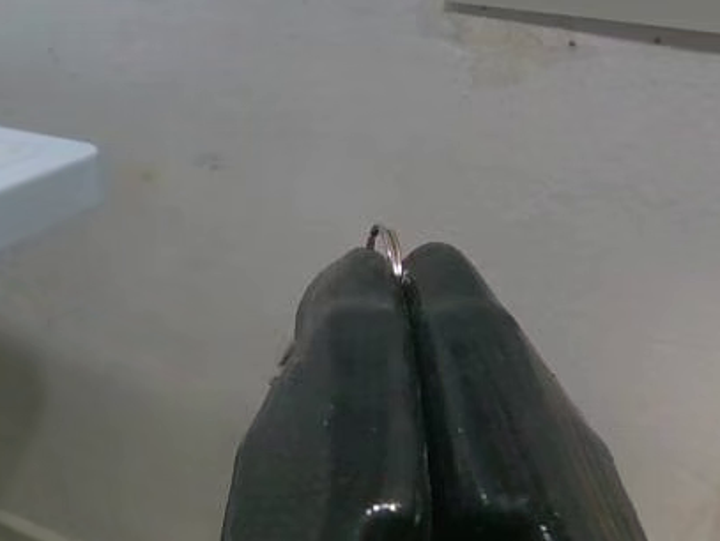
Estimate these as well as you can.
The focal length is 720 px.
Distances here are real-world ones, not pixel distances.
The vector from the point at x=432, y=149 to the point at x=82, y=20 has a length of 323 millimetres.
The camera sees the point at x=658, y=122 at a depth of 466 millimetres.
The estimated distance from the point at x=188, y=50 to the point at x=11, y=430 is 543 millimetres.
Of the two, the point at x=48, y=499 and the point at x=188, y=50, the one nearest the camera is the point at x=188, y=50.
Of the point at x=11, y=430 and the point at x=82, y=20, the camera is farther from the point at x=11, y=430.
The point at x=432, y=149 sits 529 millimetres from the camera.
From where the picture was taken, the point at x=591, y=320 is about 540 millimetres away.
